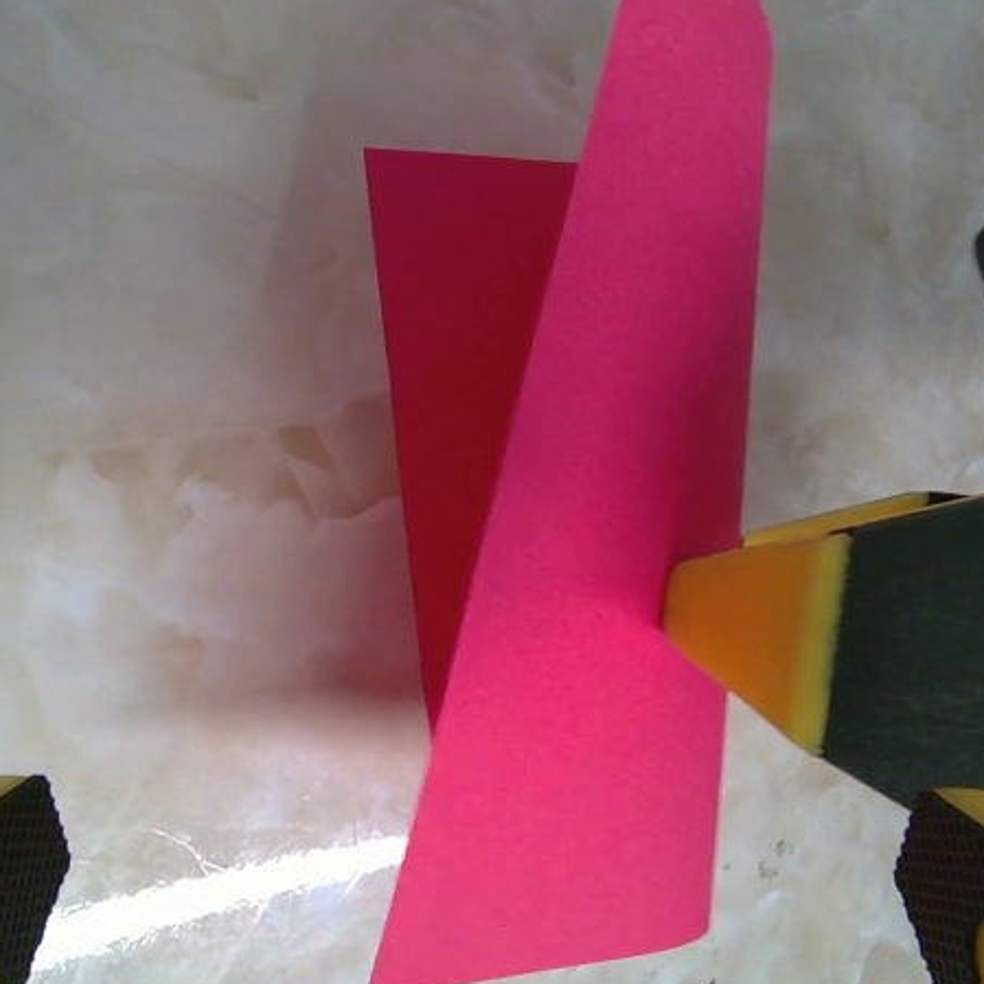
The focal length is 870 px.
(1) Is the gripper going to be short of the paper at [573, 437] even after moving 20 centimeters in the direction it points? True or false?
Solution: false
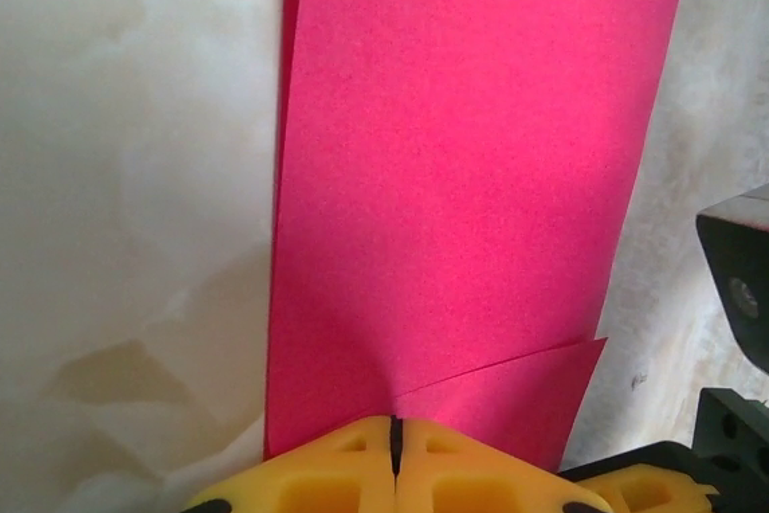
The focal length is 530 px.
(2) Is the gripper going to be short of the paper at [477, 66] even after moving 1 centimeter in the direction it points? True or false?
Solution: true
